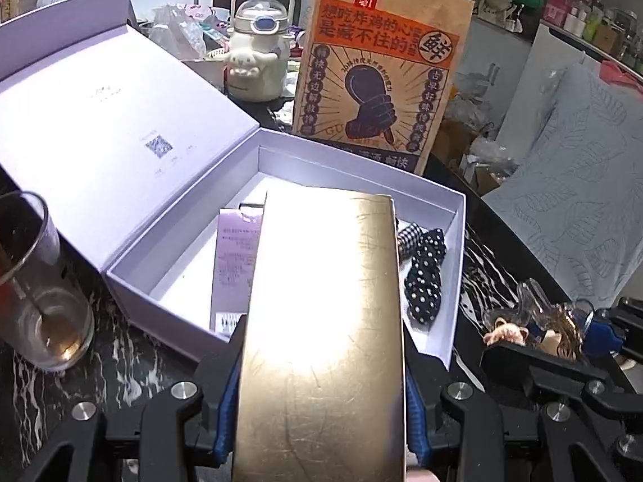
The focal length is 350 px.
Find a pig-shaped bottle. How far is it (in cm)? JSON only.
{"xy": [258, 46], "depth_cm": 43.6}
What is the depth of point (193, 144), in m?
0.282
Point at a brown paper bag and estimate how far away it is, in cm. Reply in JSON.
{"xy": [375, 80], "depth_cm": 31.1}
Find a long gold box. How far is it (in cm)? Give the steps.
Position in the image: (319, 349)
Edge pixels: (242, 345), (403, 353)
Size in pixels = sqrt((403 - 242)**2 + (353 - 345)**2) = 161 px
Real size ~ 4.3 cm
Distance = focal length * real size / size in pixels = 350 * 4.3 / 161 = 9.3 cm
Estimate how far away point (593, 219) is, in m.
0.622
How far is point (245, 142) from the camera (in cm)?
32.5
